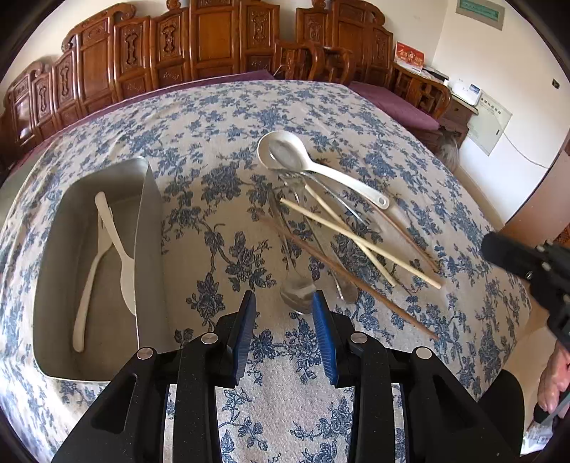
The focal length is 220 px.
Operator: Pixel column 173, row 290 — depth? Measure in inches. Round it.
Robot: 7 in.
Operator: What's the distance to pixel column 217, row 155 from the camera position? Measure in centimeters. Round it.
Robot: 27 cm.
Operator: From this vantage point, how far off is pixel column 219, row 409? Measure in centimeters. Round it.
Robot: 12 cm.
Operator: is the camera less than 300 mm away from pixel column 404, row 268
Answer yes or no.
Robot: Yes.
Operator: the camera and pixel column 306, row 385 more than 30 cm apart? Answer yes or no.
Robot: No.
